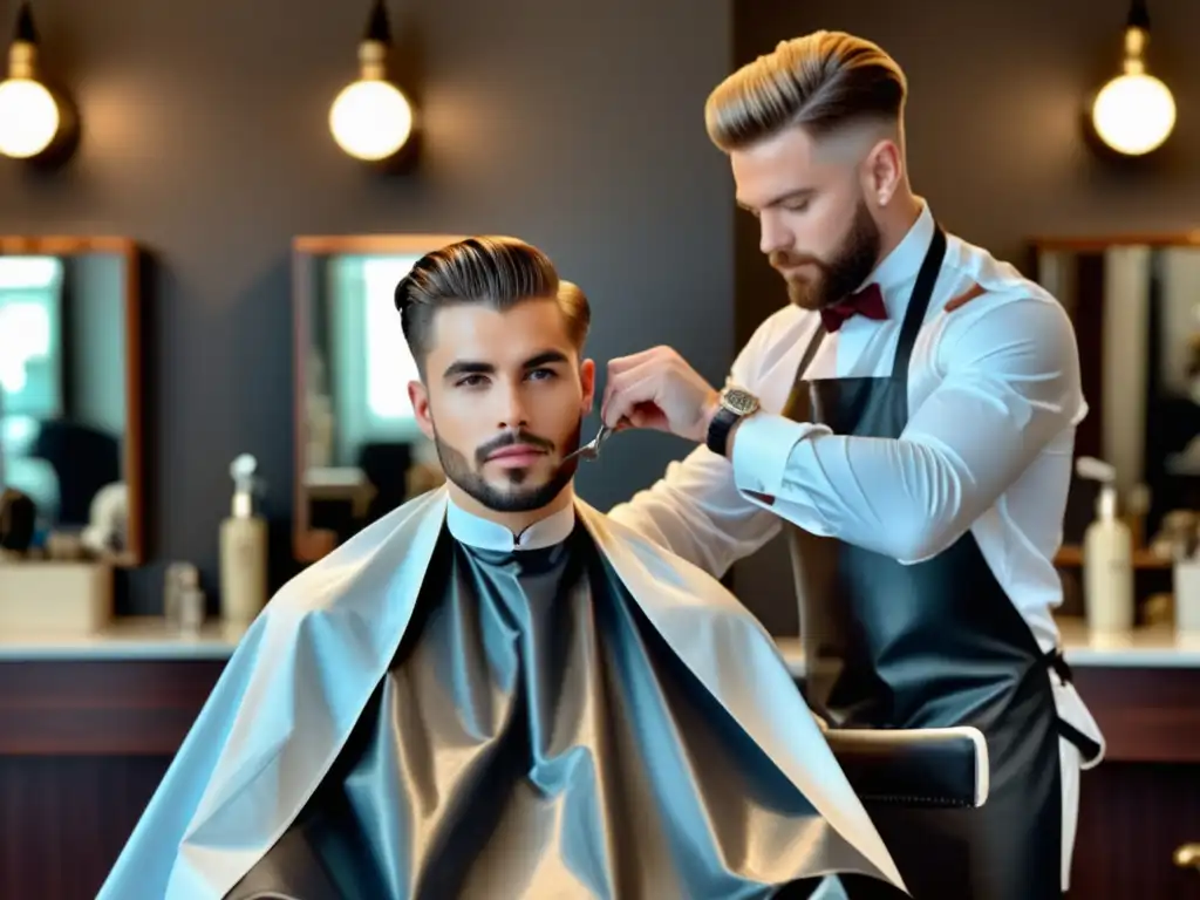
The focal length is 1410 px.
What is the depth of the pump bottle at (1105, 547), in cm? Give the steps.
Edges: (1100, 460), (1111, 637)
Actual span ≈ 37.3 cm
Span in pixels = √((1111 - 1100)² + (637 - 460)²) = 177 px
Distance = focal length · actual span / span in pixels = 1410 · 37.3 / 177 = 297.1 cm
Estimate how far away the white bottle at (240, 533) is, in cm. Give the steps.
Edges: (242, 453), (242, 630)
Actual span ≈ 38.0 cm
Span in pixels = 630 - 453 = 177 px
Distance = focal length · actual span / span in pixels = 1410 · 38.0 / 177 = 302.7 cm
